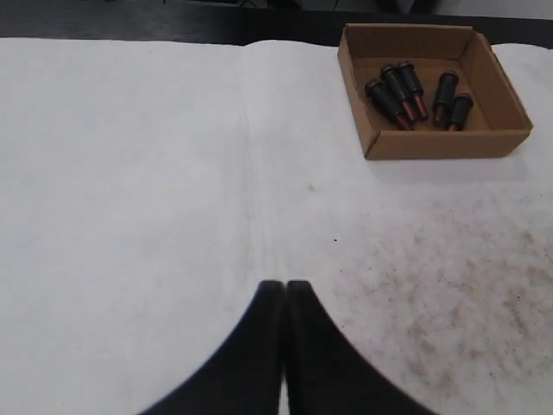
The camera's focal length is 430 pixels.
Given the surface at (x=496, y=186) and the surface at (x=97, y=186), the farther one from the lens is the surface at (x=496, y=186).
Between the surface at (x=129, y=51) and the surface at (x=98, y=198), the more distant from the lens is the surface at (x=129, y=51).
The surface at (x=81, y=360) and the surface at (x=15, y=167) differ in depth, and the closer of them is the surface at (x=81, y=360).
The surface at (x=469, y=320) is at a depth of 13.4in.
